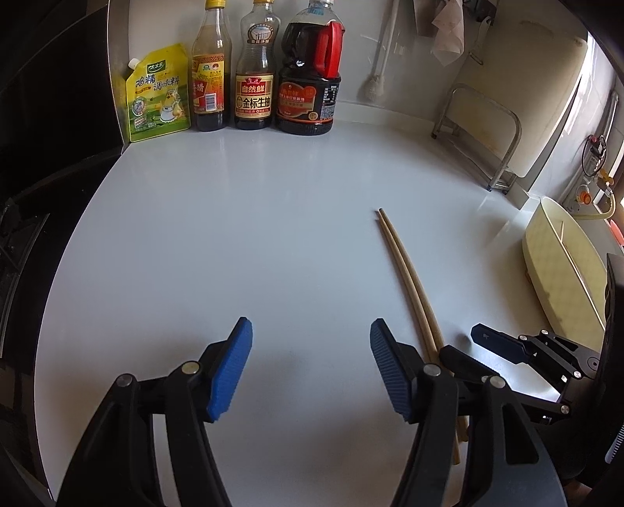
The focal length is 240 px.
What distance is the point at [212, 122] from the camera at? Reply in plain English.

It's 12.9 inches away.

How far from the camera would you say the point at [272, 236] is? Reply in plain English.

8.3 inches, roughly.

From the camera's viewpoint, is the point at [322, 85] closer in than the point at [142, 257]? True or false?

False.

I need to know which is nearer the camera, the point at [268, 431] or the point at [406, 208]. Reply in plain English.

the point at [268, 431]

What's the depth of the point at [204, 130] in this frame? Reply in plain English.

Approximately 13.2 inches.

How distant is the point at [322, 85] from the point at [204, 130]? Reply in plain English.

About 8.3 inches.

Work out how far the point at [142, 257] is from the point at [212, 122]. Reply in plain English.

It comes to 10.8 inches.

